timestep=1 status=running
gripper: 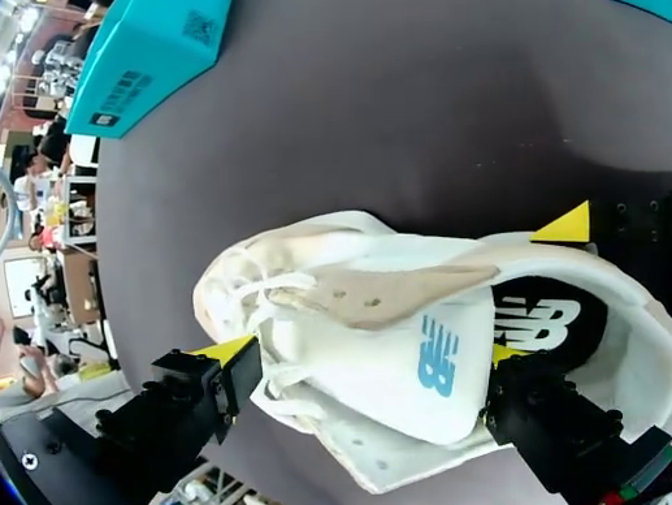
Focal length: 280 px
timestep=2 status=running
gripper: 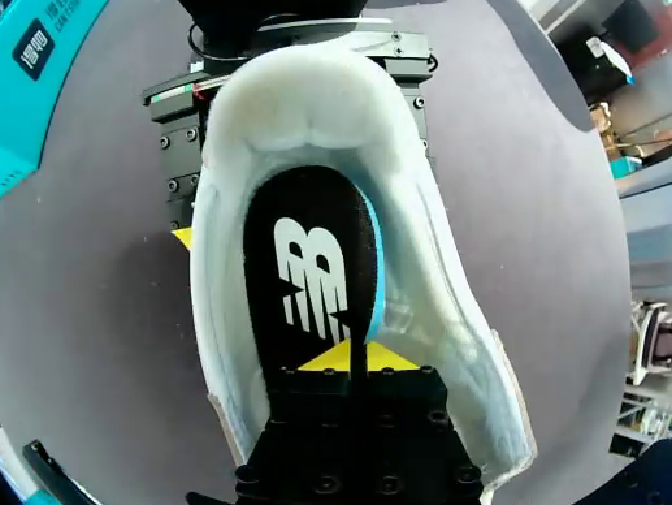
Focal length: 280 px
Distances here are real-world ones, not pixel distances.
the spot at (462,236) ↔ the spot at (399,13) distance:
22 centimetres
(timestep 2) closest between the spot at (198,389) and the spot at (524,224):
the spot at (198,389)
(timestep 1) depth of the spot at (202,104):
26 centimetres
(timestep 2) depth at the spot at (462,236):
17 centimetres
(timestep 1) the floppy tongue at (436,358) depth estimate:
8 centimetres
